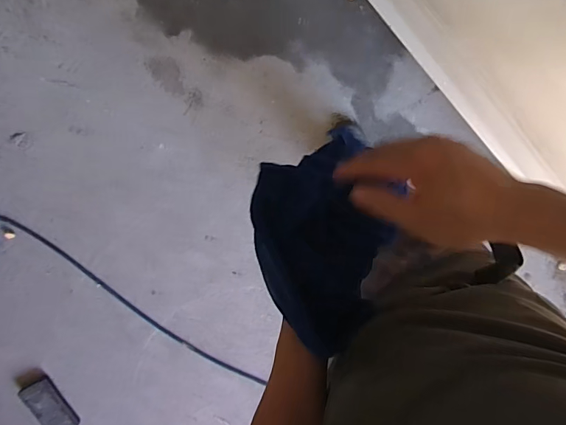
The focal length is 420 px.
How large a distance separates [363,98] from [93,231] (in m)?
0.948

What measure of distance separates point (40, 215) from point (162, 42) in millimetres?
665

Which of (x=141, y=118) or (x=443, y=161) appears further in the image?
(x=141, y=118)

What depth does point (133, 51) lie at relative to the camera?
51.45 inches

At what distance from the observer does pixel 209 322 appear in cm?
139.4

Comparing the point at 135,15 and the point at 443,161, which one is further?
the point at 135,15

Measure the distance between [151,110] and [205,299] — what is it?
63.1 centimetres

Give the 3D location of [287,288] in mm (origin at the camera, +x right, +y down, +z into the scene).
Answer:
(5, 84, 461)

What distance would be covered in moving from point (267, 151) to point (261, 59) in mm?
280

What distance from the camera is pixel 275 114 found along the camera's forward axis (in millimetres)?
1312

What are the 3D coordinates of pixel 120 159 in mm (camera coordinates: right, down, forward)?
(-512, -166, 1330)

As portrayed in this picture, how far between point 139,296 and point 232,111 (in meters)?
0.671

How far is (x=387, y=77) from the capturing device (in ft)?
4.205

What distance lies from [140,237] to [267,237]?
1.002 metres

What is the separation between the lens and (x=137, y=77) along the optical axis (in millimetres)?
1313

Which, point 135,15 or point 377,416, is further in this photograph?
point 135,15

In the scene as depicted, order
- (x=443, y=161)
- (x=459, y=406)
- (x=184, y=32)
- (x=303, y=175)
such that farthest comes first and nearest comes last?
(x=184, y=32) → (x=303, y=175) → (x=443, y=161) → (x=459, y=406)

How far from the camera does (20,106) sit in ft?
4.303

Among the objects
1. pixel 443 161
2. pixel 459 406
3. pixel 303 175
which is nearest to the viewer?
pixel 459 406

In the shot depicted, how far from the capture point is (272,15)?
4.178ft

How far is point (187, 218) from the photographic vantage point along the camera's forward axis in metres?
1.360

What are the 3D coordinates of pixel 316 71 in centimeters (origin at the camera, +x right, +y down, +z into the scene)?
(10.5, -43.5, 129.2)

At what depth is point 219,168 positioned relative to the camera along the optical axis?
1.340 m
